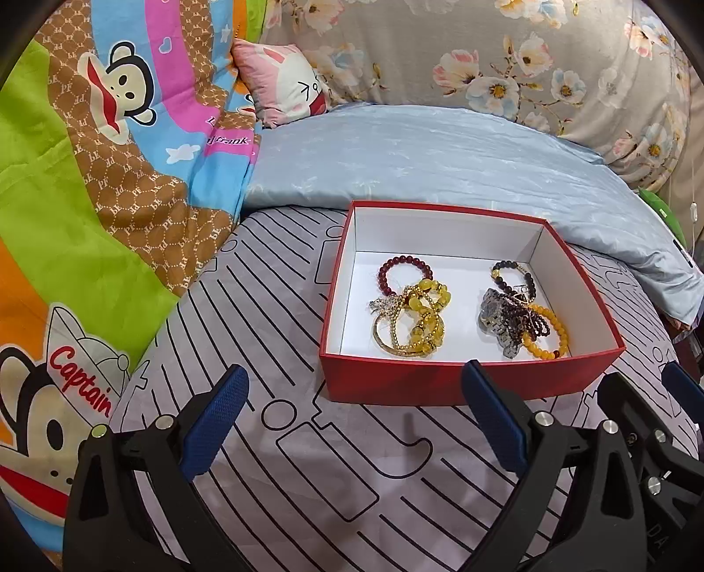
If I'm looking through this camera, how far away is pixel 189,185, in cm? 34.1 centimetres, roughly.
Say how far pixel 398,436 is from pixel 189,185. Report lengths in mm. 420 millimetres
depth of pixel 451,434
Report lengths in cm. Pixel 451,434 sits about 15.8 centimetres away.
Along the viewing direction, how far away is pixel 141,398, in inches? Pixel 141,398 sits about 6.6 inches away.
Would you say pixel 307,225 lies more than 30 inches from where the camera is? no
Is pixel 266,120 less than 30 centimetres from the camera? no
